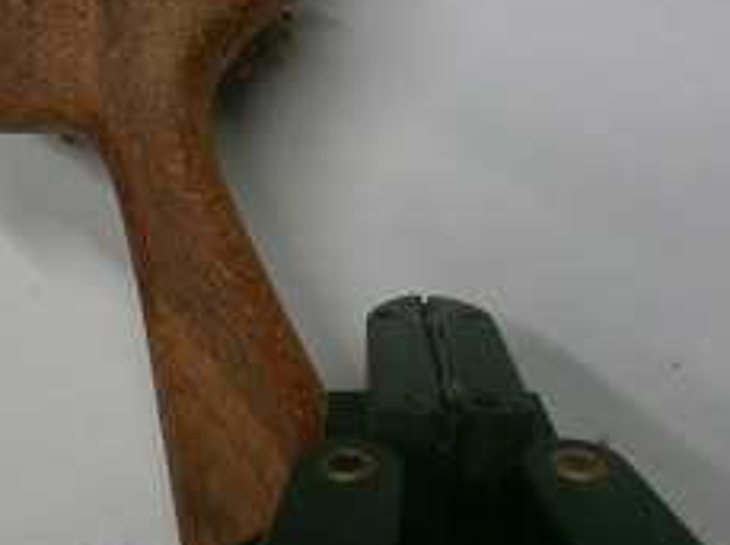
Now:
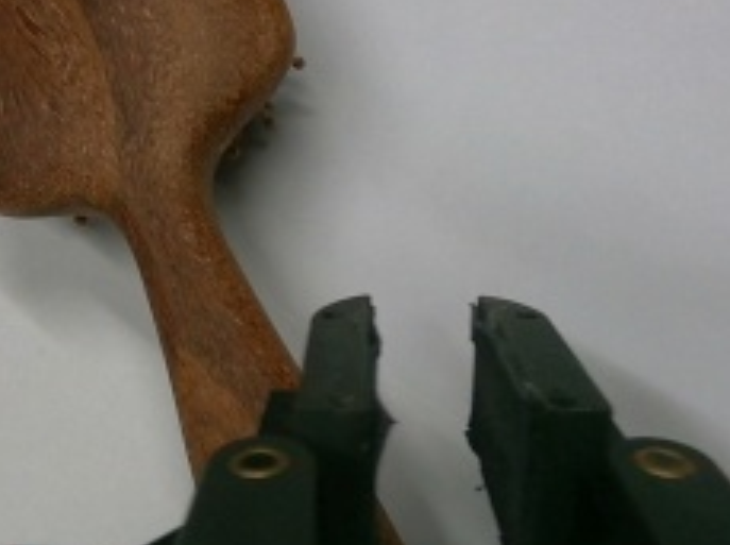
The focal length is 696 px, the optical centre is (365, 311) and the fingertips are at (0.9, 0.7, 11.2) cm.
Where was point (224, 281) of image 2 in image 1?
[214, 224]
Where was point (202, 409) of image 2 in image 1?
[178, 375]
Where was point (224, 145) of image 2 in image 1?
[227, 59]
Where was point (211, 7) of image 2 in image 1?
out of view
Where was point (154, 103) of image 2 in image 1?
[144, 3]
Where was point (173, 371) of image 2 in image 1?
[150, 326]
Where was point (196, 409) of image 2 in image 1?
[171, 374]
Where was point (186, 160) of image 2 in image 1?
[178, 76]
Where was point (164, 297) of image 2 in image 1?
[144, 239]
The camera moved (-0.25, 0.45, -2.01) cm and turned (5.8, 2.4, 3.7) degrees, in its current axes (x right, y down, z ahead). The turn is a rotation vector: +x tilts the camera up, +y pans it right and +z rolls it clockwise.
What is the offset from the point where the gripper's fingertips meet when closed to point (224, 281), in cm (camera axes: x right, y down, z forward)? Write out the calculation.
Match in image 1: (214, 224)
Lens distortion: small
With the camera's turn undone = (214, 224) rotated by (-5.8, -2.4, -3.7) degrees = (181, 305)
Shift in x = 181 − 224 = -43 px
Pixels from centre = 181 − 365 = -184 px
Depth = (focal length × move right − pixels from centre × move ahead) ÷ shift = (696 × (-0.25) − (-184) × (-2.01)) ÷ (-43) = (-174 − 369.84) ÷ (-43) = -543.84 ÷ (-43) = 12.6 cm
Right of the camera = (x − centre x) × depth ÷ focal length = (224 − 365) × 12.6 ÷ 696 = -2.6 cm
Down from the camera = (y − centre y) × depth ÷ focal length = (281 − 311) × 12.6 ÷ 696 = -0.5 cm
From the fingertips = (right, down, depth) − fingertips = (-2.6, -0.5, 12.6) − (0.9, 0.7, 11.2) = (-3.5, -1.2, 1.4) cm
Between the fingers? no
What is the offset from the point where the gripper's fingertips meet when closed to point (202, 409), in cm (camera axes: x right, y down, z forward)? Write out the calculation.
Match in image 1: (178, 375)
Lens distortion: small
With the camera's turn undone = (178, 375) rotated by (-5.8, -2.4, -3.7) degrees = (150, 461)
Shift in x = 150 − 202 = -52 px
Pixels from centre = 150 − 365 = -215 px
Depth = (focal length × move right − pixels from centre × move ahead) ÷ shift = (696 × (-0.25) − (-215) × (-2.01)) ÷ (-52) = (-174 − 432.15) ÷ (-52) = -606.15 ÷ (-52) = 11.7 cm
Right of the camera = (x − centre x) × depth ÷ focal length = (202 − 365) × 11.7 ÷ 696 = -2.7 cm
Down from the camera = (y − centre y) × depth ÷ focal length = (409 − 311) × 11.7 ÷ 696 = 1.6 cm
From the fingertips = (right, down, depth) − fingertips = (-2.7, 1.6, 11.7) − (0.9, 0.7, 11.2) = (-3.6, 0.9, 0.5) cm
Between the fingers? maybe
